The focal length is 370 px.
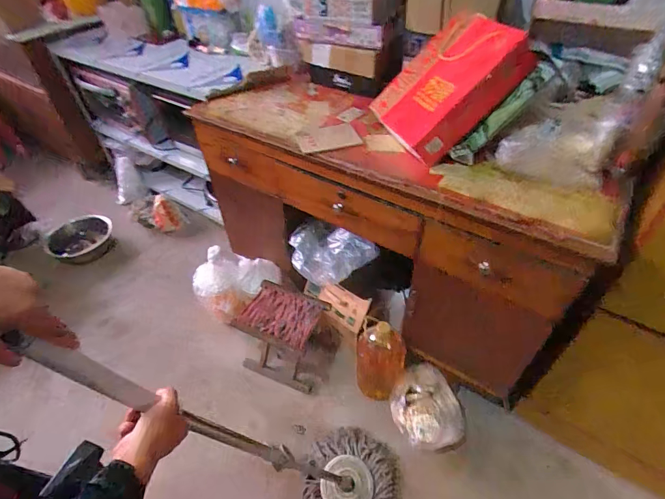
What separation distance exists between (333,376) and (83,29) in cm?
202.1

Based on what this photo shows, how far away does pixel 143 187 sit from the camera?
7.286ft

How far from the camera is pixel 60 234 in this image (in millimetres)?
1935

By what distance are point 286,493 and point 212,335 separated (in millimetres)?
717

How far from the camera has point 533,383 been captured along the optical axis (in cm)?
107.6

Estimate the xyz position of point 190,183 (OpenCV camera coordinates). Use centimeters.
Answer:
(-79.5, -36.9, 206.2)

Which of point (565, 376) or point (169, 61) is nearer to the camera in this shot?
point (565, 376)

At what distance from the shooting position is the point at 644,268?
78.5 cm

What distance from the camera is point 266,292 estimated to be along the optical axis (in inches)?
54.98

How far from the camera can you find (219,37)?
5.443ft

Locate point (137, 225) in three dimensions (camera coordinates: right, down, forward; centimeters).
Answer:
(-107.7, -13.4, 202.7)

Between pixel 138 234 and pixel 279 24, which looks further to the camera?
pixel 138 234

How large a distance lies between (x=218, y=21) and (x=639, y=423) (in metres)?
2.01

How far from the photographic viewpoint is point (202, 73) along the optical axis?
146.9 centimetres

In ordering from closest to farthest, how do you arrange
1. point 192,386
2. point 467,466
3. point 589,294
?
point 589,294, point 467,466, point 192,386

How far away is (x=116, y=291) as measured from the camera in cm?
170.2

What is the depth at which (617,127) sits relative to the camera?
779 mm

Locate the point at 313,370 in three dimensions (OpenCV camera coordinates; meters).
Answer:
(-0.073, 0.461, 1.404)

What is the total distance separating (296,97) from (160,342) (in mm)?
1138

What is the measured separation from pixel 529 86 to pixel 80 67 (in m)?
1.97

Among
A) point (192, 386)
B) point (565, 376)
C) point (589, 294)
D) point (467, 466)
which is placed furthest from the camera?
point (192, 386)

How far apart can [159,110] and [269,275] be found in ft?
3.32

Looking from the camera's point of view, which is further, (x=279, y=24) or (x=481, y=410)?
(x=279, y=24)
